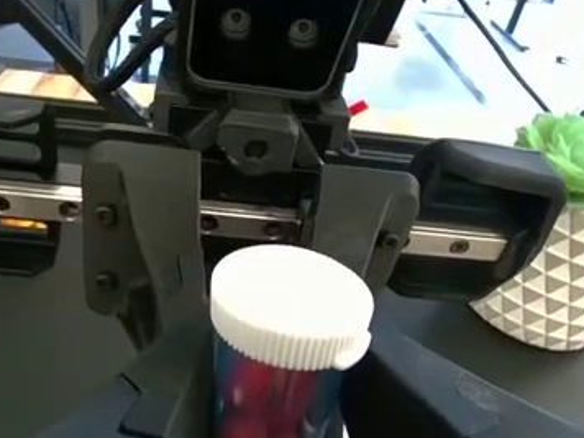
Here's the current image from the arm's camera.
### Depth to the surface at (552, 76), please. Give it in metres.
roughly 3.423 metres

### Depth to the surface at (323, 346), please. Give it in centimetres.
roughly 7.6 centimetres

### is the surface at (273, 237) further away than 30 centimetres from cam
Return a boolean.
false

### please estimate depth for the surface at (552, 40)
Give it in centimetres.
roughly 400.2 centimetres

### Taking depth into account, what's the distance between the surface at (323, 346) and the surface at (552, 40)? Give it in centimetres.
roughly 450.9 centimetres

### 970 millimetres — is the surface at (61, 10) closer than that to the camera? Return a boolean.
false

